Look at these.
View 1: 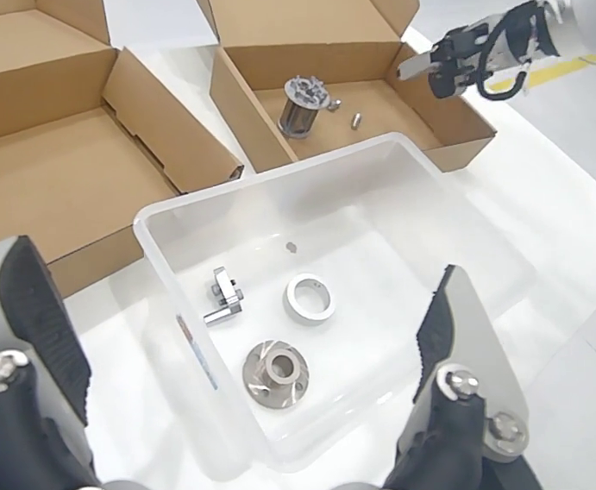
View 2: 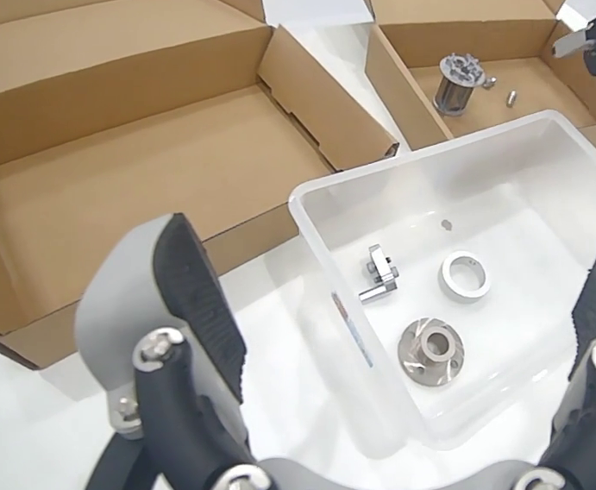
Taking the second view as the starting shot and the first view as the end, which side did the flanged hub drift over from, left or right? right
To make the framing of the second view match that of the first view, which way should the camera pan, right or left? right
